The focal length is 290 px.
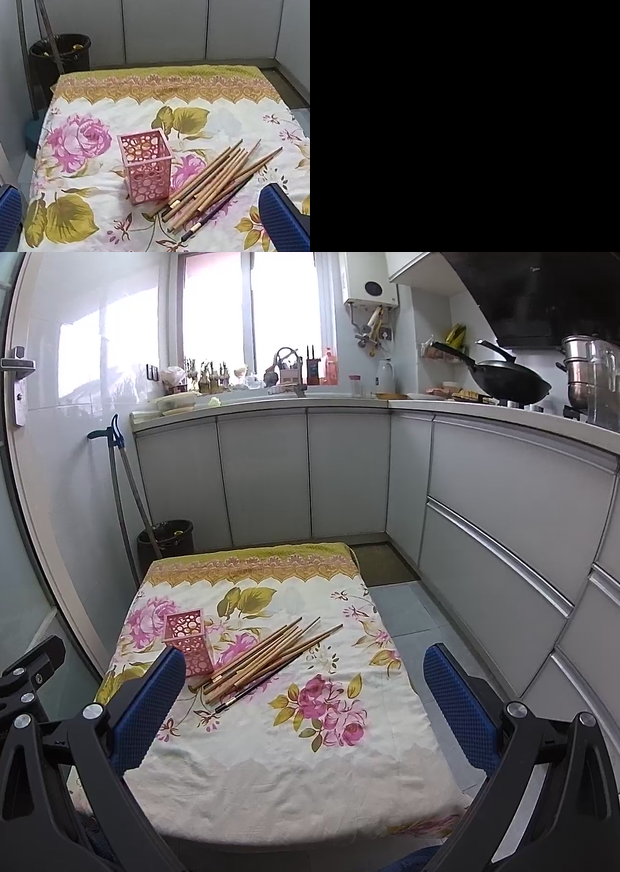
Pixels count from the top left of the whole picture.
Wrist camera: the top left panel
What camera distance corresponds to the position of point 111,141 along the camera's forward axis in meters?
0.611

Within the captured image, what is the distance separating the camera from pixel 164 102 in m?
0.720

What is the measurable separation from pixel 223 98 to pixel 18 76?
0.720 meters

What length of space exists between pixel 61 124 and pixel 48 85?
1.802ft

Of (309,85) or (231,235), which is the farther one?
(309,85)

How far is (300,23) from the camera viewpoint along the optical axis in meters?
1.149

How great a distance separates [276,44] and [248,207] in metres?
1.200

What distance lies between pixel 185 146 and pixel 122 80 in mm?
293

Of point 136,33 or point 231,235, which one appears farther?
point 136,33

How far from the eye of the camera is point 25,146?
39.56 inches

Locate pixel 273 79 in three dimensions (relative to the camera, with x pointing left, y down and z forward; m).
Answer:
(-0.631, -0.242, 1.452)

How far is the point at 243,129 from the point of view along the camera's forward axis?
2.105ft

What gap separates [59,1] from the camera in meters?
1.166

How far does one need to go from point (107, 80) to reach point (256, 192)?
500 mm

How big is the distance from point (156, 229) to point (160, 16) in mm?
1056

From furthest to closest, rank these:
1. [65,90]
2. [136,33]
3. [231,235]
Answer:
[136,33] → [65,90] → [231,235]

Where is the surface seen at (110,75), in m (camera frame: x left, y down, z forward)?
(0.127, -0.141, 0.815)

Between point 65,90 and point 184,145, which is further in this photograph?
point 65,90

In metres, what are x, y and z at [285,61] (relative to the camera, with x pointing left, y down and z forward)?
(-0.668, -0.318, 1.351)

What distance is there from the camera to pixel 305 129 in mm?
1115

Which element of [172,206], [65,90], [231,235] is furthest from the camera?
[65,90]

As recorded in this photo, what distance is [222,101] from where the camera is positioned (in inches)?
28.59

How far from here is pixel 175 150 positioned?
59.2cm
